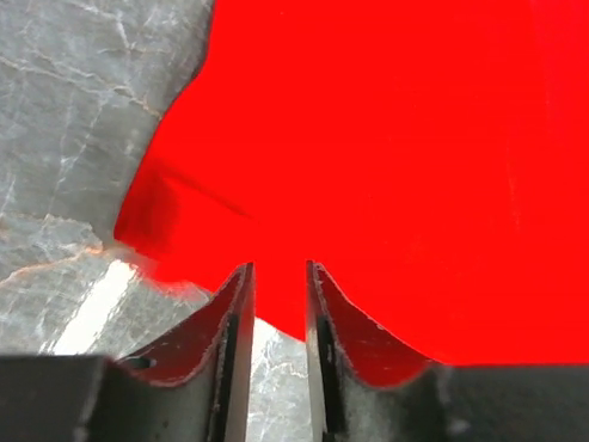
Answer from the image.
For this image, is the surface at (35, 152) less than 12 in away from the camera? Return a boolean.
true
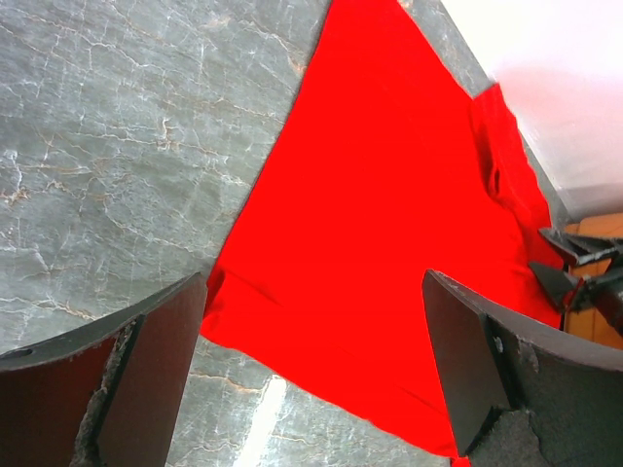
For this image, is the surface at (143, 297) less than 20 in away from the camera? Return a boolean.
true
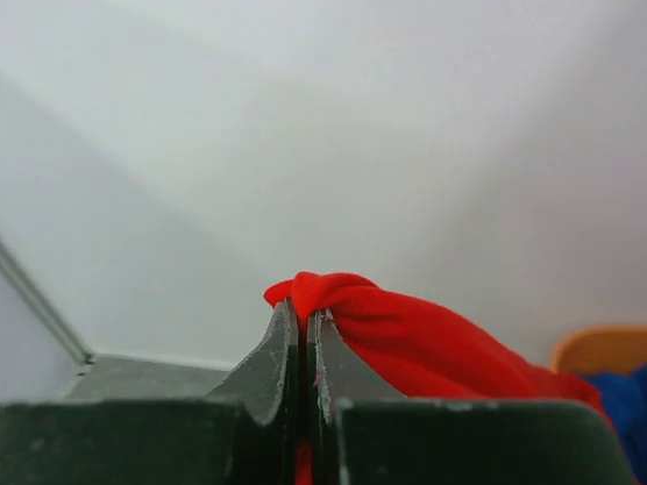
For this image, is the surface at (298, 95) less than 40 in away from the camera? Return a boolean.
true
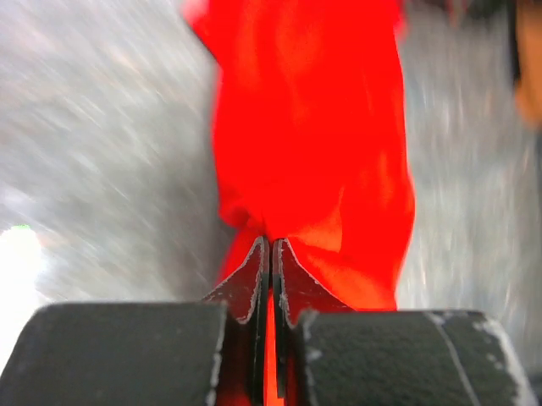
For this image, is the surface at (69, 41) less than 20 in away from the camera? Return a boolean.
true
